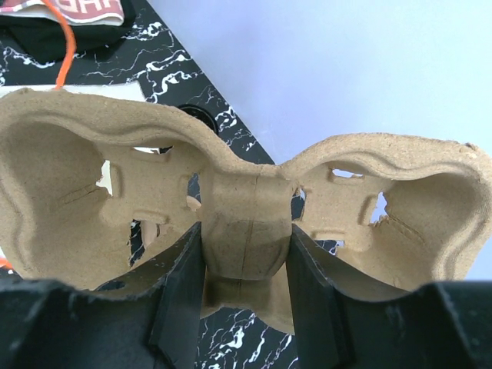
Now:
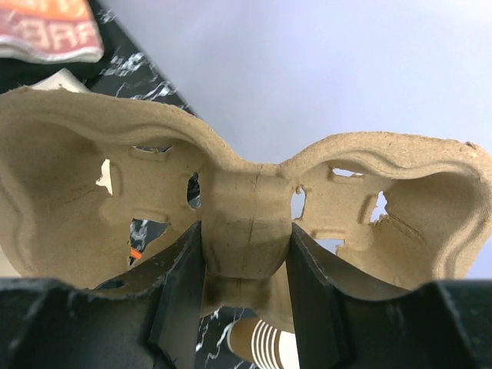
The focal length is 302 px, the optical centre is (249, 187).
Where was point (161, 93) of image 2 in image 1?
[178, 59]
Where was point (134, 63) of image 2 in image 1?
[153, 30]
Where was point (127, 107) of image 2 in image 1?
moved
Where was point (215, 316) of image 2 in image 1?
hidden
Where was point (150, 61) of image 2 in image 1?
[169, 28]
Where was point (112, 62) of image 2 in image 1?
[134, 27]
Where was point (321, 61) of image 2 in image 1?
[324, 22]
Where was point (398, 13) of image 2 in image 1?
out of view
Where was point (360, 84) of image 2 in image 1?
[360, 46]
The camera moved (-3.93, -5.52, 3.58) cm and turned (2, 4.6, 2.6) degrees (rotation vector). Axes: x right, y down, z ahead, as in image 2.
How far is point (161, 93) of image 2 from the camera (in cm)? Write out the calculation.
Same point in image 1: (178, 59)
Lens distortion: small
Without the rotation = (178, 59) rotated by (-2, -4.6, -2.6) degrees = (147, 72)
Disparity in y = 72 - 93 = -21 px
Pixels from centre = 72 - 187 = -115 px
Depth = (focal length * move down - pixels from centre * move ahead) / disparity = (302 * (-5.52) - (-115) * 3.58) / (-21) = (-1667.04 - (-411.7)) / (-21) = -1255.34 / (-21) = 59.8 cm
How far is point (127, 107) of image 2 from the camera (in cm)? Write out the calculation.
Same point in image 1: it moved, so can't triangulate
Depth: about 10.0 cm
